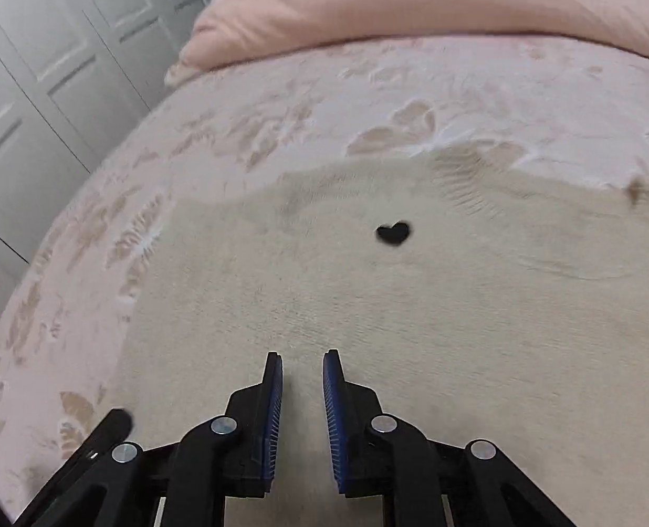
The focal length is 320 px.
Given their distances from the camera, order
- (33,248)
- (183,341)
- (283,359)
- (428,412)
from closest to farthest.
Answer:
(428,412) → (283,359) → (183,341) → (33,248)

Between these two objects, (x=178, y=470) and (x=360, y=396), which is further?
(x=360, y=396)

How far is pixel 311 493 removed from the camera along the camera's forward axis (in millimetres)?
112

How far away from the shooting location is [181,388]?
16.1 cm

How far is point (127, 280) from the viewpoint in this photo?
0.798 feet

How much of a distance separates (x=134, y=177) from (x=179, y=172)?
0.333 feet

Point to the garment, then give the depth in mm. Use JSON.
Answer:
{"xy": [431, 329], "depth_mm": 146}

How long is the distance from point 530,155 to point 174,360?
28.4 cm

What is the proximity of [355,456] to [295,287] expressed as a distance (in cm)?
11.6

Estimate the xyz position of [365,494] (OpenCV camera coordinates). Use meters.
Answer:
(0.011, 0.056, 0.064)

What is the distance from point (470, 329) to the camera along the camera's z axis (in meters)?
0.141

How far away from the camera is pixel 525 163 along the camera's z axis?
0.198m

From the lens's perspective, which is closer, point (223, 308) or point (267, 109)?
point (223, 308)

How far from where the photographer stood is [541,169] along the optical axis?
7.51 inches

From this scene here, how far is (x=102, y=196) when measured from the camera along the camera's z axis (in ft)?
1.226

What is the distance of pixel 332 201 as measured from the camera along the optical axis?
21.4 centimetres

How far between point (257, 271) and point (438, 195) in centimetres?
12.4

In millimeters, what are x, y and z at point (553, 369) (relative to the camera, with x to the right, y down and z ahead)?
(107, 46, 117)
